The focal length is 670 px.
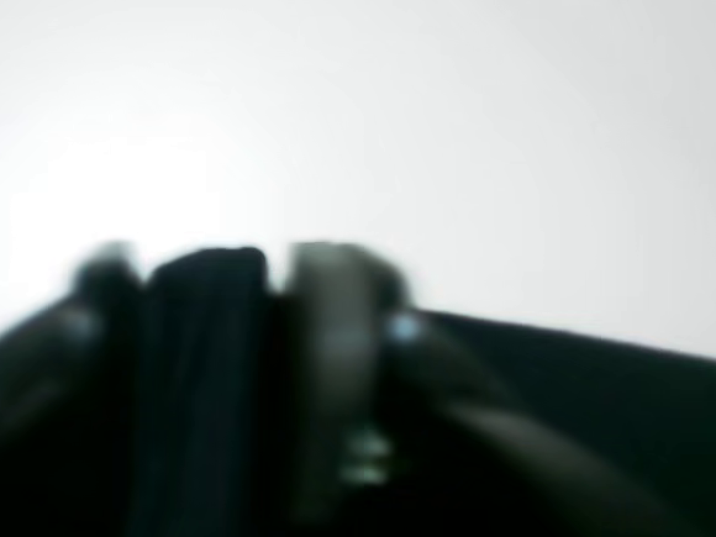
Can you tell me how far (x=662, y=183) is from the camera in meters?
0.159

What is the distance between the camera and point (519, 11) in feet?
0.527

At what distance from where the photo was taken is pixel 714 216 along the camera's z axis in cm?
16.1

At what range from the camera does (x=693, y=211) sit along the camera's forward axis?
0.160 metres
